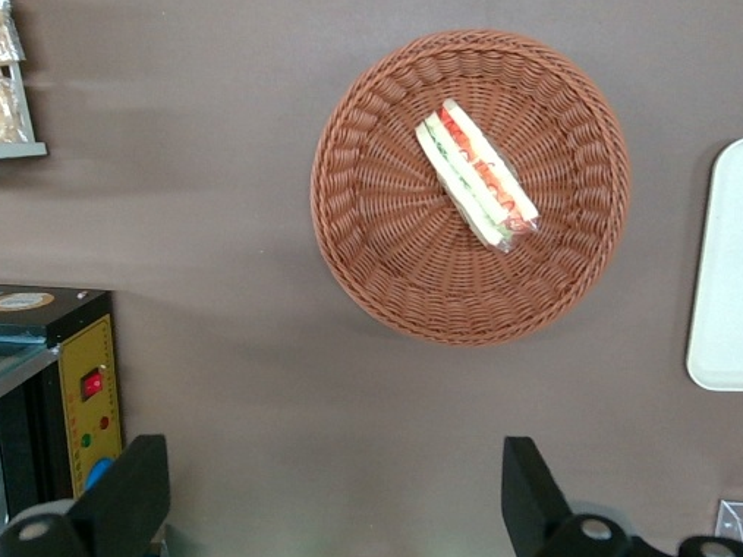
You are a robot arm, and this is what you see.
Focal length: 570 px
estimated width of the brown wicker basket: 11.4 inches
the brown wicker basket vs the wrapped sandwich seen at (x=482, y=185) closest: the wrapped sandwich
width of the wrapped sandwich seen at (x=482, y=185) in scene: 2.2 inches
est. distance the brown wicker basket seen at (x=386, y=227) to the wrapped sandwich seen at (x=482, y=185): 5.3 inches
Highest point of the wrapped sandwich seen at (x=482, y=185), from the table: 5.1 inches
